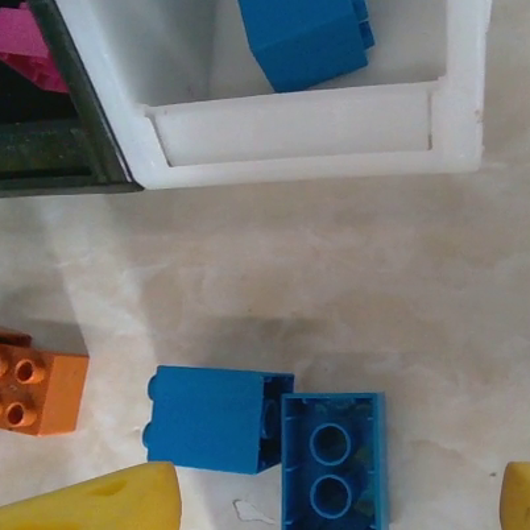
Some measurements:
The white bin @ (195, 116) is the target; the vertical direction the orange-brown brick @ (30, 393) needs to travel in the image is up.
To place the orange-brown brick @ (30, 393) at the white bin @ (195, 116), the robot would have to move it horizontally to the right in the image.
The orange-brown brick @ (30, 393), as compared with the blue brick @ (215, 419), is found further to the left in the image.
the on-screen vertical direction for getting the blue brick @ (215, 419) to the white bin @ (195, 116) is up
